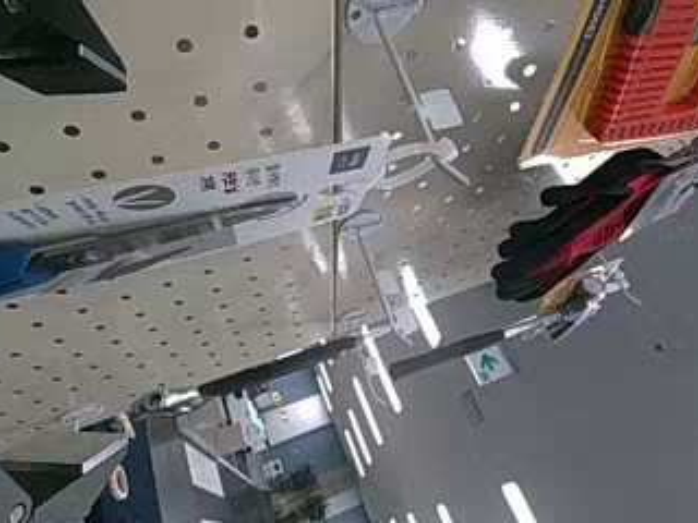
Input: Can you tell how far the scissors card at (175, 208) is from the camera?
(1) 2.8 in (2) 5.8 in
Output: 2
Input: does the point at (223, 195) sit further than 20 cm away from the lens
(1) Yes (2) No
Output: 2
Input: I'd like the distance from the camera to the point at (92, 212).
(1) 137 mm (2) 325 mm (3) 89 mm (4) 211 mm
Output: 1
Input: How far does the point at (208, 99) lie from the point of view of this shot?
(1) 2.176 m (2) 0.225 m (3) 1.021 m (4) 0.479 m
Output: 2
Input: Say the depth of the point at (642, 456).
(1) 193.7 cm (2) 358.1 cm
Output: 1
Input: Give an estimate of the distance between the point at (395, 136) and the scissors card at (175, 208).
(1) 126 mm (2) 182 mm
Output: 2
